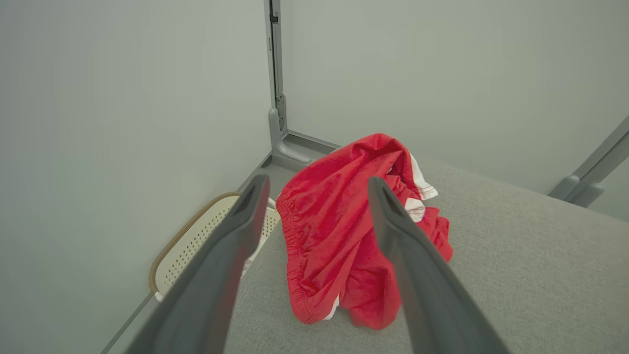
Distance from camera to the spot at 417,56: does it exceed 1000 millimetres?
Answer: No.
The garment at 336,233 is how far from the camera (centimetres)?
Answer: 25.5 centimetres from the camera.
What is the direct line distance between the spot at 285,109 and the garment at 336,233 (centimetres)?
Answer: Best guess: 78.9 centimetres.
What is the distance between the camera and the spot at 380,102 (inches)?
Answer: 31.1 inches.
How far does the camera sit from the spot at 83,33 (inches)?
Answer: Depth: 11.4 inches.
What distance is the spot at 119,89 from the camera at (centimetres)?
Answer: It's roughly 35.8 centimetres from the lens.
